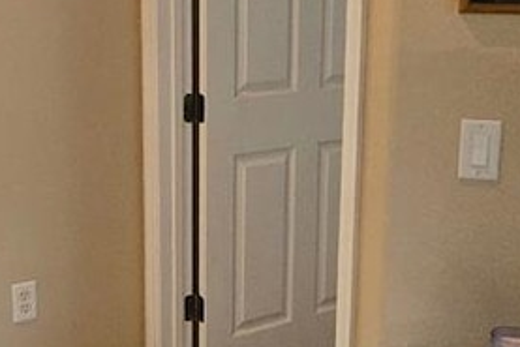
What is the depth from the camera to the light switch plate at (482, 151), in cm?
156.3
